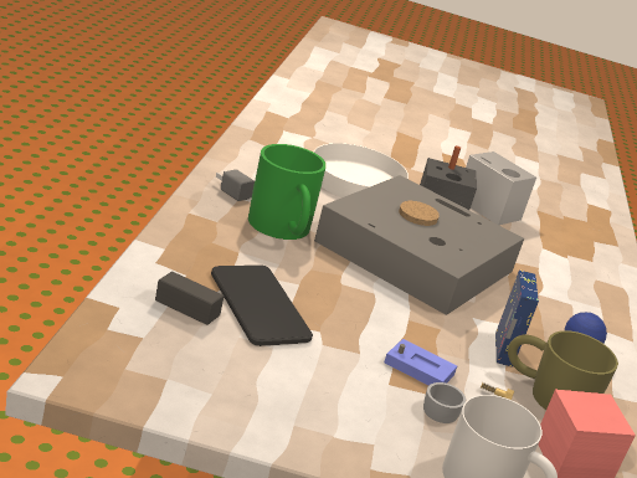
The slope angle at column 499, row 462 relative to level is 89 degrees.
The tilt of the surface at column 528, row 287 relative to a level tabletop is 1 degree.
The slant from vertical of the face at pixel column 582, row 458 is 0 degrees.
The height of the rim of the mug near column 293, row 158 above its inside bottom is 8.6 centimeters.
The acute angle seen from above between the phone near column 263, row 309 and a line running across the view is 67 degrees.
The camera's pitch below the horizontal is 27 degrees.
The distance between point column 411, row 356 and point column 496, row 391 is 9.4 centimeters.
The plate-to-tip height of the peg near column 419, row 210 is 0.8 centimeters.
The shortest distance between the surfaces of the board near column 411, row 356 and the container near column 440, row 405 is 1.5 centimeters.
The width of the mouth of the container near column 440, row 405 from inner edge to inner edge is 3.4 centimeters.
